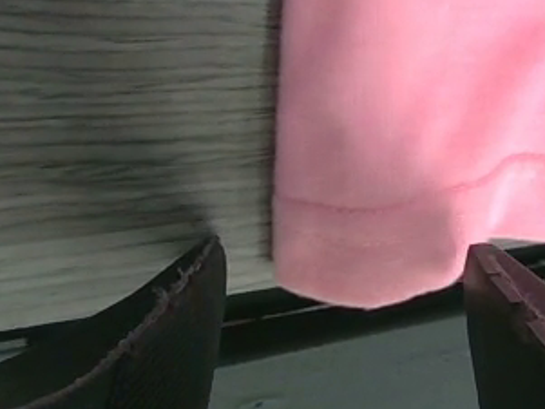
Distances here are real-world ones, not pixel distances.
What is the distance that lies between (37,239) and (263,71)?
0.051m

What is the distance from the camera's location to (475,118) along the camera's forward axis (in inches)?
6.07

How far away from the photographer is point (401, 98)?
0.470 feet

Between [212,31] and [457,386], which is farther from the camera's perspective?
[457,386]

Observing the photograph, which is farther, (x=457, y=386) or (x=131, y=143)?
(x=457, y=386)

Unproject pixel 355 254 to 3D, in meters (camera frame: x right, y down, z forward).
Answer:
(0.019, 0.011, 0.155)

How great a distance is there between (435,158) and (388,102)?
0.065 ft

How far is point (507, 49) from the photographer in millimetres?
149

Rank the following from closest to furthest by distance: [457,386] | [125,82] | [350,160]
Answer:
[125,82] → [350,160] → [457,386]

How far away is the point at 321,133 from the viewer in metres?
0.140

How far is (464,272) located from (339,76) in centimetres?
5.6

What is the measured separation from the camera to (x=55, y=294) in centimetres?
14.2

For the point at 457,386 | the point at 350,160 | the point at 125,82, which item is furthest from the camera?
the point at 457,386

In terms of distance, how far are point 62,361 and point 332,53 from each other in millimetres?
73

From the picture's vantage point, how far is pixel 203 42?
12.4 cm

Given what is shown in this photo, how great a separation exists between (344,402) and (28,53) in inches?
4.89

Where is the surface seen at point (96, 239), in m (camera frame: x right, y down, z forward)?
(-0.032, 0.006, 0.138)

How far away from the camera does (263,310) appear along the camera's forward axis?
168 millimetres

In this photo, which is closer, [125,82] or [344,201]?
[125,82]

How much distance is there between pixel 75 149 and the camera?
0.416ft

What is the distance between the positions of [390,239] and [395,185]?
0.013 metres

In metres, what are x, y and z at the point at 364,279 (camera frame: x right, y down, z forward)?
(0.021, 0.017, 0.158)

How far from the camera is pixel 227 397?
17.4 cm
